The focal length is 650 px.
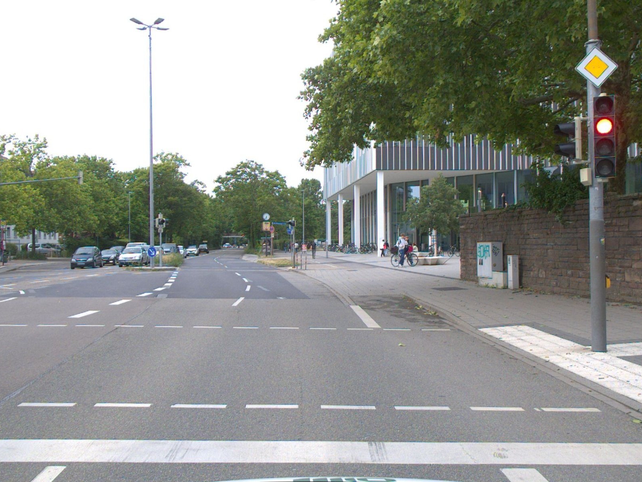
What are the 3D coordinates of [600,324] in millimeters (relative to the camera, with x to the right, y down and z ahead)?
(4952, 1404, 11567)

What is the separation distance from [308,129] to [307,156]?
2.57 feet

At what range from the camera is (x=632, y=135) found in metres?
16.4

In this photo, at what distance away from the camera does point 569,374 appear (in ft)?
25.5

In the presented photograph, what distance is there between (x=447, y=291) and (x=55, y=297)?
450 inches

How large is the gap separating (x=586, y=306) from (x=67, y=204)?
63.0 m

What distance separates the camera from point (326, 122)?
61.2ft

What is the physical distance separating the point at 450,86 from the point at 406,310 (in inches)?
201

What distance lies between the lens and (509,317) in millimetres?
13159

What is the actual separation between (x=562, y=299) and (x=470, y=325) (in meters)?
4.28

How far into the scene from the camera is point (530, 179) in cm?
1741

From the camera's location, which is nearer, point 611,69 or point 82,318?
point 611,69

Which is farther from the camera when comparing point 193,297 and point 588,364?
point 193,297

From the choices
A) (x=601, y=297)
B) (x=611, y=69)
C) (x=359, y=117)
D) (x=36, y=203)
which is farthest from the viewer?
(x=36, y=203)

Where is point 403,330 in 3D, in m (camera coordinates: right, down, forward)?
(1.52, 1.56, 11.92)

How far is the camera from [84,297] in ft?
61.3

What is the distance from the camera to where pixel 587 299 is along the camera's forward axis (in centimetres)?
1521

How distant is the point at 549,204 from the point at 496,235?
4.03 metres

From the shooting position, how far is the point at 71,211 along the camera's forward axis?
68.3m

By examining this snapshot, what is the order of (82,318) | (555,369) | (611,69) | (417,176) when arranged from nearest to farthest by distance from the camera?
(555,369) < (611,69) < (82,318) < (417,176)

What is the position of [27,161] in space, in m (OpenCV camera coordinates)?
(-30.54, -7.85, 66.85)

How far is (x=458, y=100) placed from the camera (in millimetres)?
15627

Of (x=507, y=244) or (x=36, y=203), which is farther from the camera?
(x=36, y=203)
